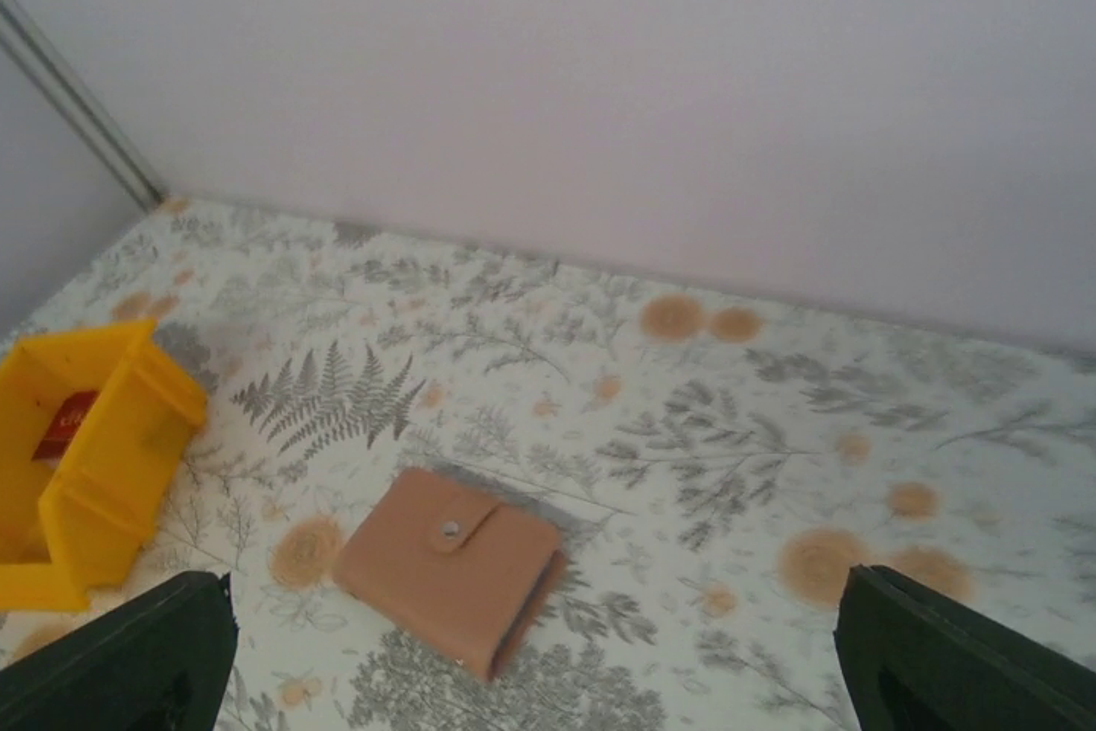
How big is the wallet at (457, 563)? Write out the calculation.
Physical size ≈ 10.5 cm
Edge pixels: (374, 510), (537, 615)
Apparent size = √((537 − 374)² + (615 − 510)²) = 194 px
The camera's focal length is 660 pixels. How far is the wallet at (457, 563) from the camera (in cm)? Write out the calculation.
Depth = focal length × physical size ÷ apparent size = 660 × 10.5 ÷ 194 = 35.7 cm
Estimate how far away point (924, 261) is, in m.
0.343
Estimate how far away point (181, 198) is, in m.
0.716
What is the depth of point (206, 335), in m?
0.543
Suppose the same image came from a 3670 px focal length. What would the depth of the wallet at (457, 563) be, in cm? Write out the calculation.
Depth = focal length × physical size ÷ apparent size = 3670 × 10.5 ÷ 194 = 198.6 cm
